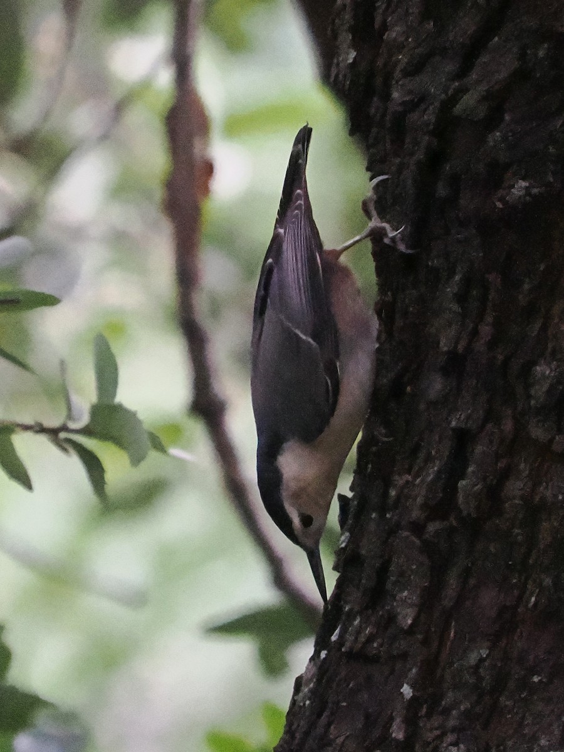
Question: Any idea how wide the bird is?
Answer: I'd estimate 35 mm.

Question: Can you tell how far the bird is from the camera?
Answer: Estimated at 370 mm.

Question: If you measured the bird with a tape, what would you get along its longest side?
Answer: About 136 mm, I think.

